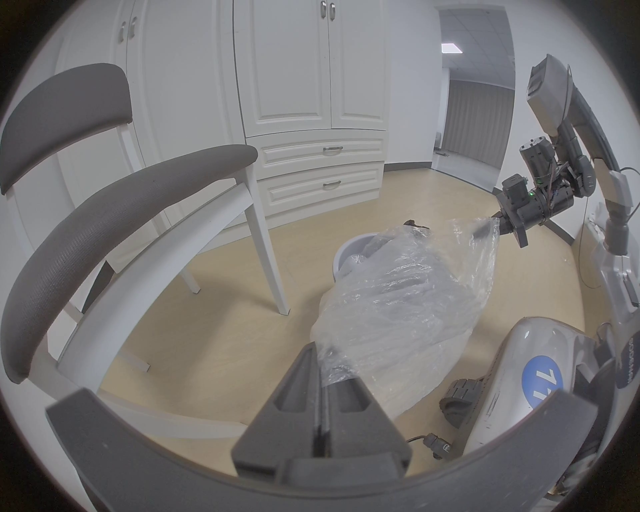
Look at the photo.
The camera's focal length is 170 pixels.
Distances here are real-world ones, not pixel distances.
* **point-to-point distance pixel (283, 119)–pixel (349, 159):** 398mm
* **proximity winner pixel (304, 121) vs pixel (349, 159):** pixel (304, 121)
* **more distant: pixel (217, 253) or pixel (283, 119):** pixel (217, 253)
* **direct distance pixel (381, 188)–pixel (292, 280):** 1114mm
* **pixel (292, 280) depth:** 599mm
* **Euclidean distance pixel (199, 381) to pixel (304, 121):** 985mm
* **pixel (381, 188) distance from lens:** 1295mm
